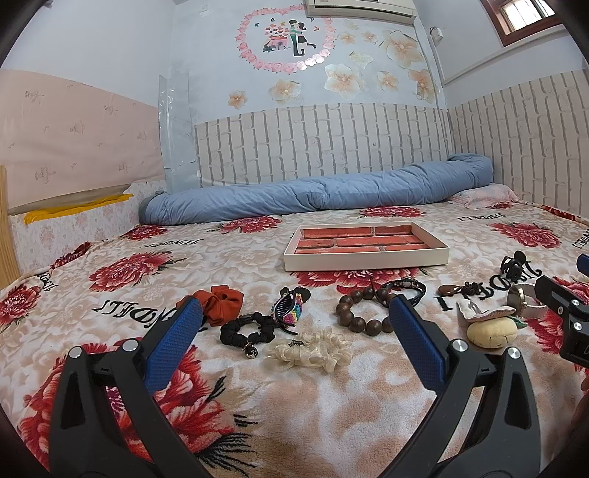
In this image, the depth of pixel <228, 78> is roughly 1.25 m.
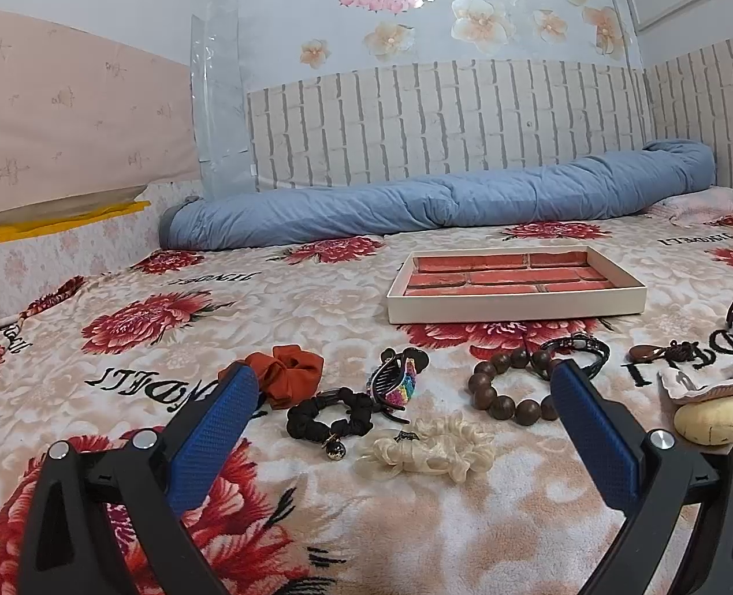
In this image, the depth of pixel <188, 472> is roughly 0.07 m.
